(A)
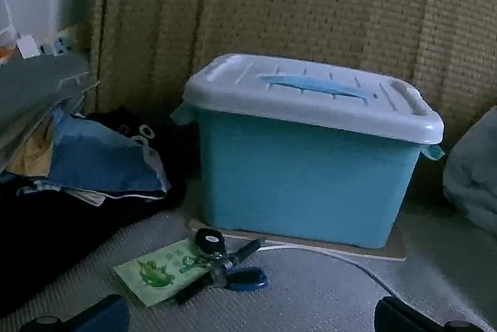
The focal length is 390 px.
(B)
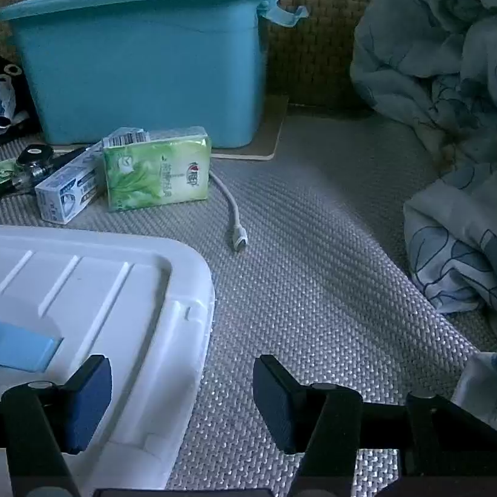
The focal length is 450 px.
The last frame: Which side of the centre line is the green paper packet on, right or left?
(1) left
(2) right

1

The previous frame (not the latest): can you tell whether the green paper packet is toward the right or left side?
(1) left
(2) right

1

